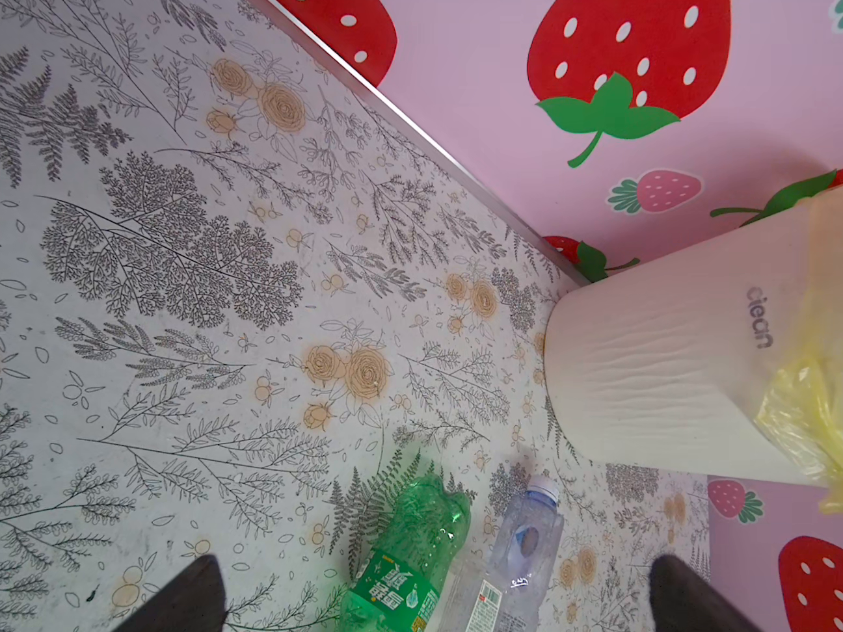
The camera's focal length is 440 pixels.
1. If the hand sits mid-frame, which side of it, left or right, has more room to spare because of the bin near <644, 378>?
left
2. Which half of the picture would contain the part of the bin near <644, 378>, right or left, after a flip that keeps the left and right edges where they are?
right
